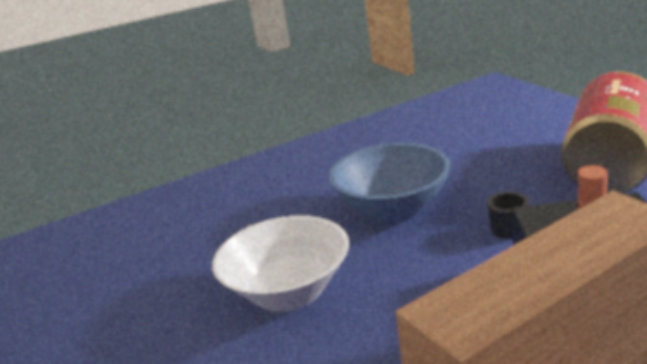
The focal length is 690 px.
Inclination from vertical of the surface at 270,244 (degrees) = 35
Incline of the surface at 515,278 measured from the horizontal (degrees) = 0
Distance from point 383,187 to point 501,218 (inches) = 4.9
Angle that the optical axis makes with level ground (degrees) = 27
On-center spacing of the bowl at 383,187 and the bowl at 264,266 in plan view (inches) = 5.1
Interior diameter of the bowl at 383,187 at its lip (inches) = 3.7
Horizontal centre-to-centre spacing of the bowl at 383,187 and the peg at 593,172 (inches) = 7.3
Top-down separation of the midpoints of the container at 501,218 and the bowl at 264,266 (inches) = 7.1
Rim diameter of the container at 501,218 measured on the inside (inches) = 1.0
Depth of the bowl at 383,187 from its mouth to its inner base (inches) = 1.5
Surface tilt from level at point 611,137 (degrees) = 90
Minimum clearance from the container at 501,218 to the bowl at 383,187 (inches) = 1.5
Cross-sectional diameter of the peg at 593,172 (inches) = 0.7
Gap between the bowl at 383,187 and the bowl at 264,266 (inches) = 1.2
